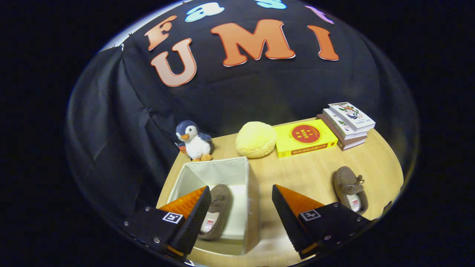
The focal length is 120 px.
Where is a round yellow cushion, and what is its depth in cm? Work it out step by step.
Pixel: (256, 139)
Edges: (235, 139), (277, 139)
Size in pixels = 277 - 235 = 42 px
True size ≈ 15.8 cm
Distance = focal length × true size / size in pixels = 120 × 15.8 / 42 = 45.1 cm
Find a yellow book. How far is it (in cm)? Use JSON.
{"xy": [306, 138], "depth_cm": 45.0}
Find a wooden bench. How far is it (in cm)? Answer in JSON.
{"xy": [304, 174], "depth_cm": 36.5}
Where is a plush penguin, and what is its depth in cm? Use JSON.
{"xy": [195, 141], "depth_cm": 49.5}
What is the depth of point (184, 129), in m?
0.45
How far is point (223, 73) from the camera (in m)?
0.53
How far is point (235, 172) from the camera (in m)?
0.33
